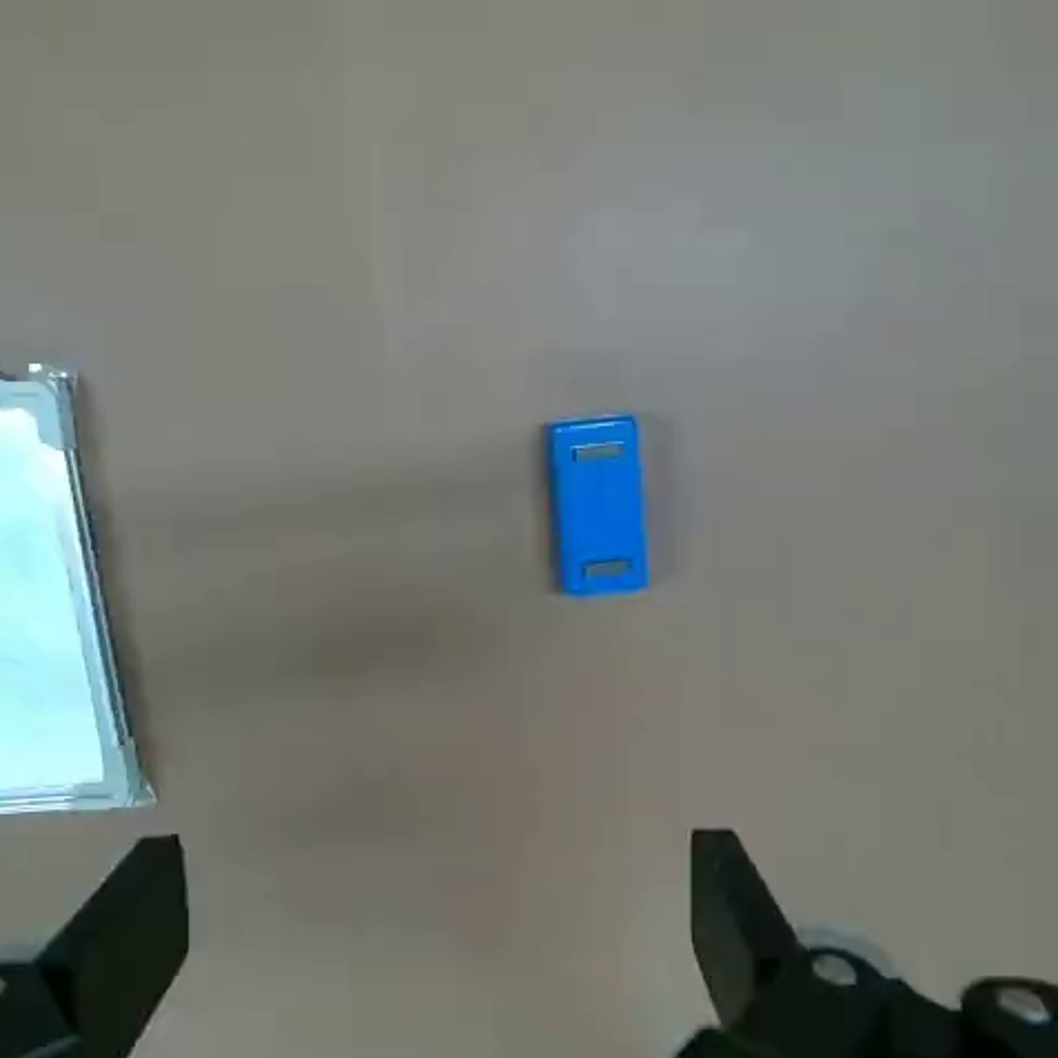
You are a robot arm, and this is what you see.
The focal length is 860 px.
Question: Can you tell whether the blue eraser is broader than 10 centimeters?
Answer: No.

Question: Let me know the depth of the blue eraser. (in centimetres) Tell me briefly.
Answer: The distance from the camera to the blue eraser is 51.4 centimeters.

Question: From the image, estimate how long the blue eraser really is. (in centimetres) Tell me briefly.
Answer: The estimated length of the blue eraser is 10.8 centimeters.

